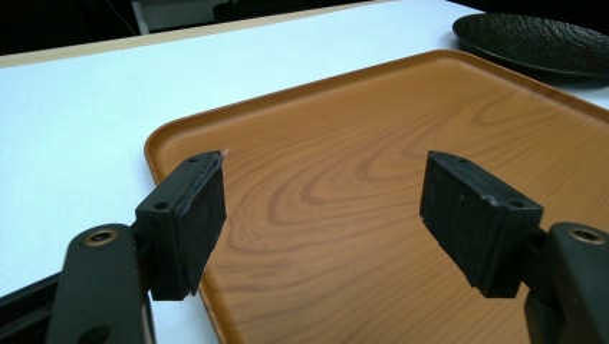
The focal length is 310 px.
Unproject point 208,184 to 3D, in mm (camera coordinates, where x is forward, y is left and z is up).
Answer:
(90, 28, -3)

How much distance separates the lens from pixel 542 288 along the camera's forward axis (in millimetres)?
67

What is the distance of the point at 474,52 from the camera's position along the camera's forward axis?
41.7 cm

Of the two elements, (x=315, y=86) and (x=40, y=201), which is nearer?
(x=40, y=201)

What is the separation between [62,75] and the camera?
1.099 feet

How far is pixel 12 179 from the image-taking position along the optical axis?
0.724 feet

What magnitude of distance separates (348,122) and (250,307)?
0.588 feet

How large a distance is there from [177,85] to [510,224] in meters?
0.33

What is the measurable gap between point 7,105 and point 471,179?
38.6 cm

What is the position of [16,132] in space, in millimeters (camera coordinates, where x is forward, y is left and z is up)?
(260, 242, 33)

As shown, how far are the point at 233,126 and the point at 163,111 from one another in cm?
7.6

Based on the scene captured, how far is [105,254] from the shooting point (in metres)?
0.06

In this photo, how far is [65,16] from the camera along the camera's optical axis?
1.38 meters

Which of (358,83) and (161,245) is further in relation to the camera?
(358,83)

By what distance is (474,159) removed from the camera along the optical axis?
0.814ft

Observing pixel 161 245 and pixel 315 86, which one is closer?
pixel 161 245

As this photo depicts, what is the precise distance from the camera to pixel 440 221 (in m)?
0.10

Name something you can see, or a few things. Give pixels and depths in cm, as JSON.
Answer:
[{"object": "plate", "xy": [532, 43], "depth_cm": 43.7}, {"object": "tray", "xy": [431, 108], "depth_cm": 30.3}]
